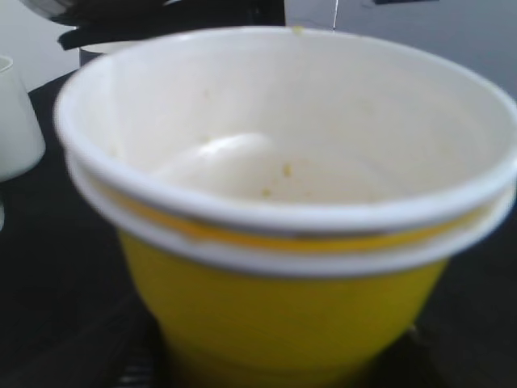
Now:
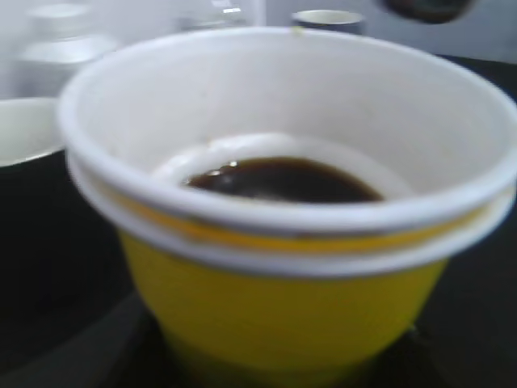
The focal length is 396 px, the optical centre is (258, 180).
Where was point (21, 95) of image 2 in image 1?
out of view
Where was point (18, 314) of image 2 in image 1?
out of view
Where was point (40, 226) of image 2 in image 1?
out of view
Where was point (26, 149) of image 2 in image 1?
out of view
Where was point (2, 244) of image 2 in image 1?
out of view
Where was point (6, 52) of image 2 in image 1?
out of view
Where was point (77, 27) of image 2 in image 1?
out of view
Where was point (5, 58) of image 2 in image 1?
out of view
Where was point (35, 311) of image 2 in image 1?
out of view
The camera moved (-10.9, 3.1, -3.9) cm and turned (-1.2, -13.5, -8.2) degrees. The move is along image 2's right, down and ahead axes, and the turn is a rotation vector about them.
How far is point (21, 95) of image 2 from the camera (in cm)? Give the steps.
Match in image 1: out of view, so can't triangulate
Estimated depth ≈ 32.2 cm
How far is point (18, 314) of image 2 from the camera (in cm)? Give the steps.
Match in image 1: out of view, so can't triangulate
Estimated depth ≈ 20.2 cm
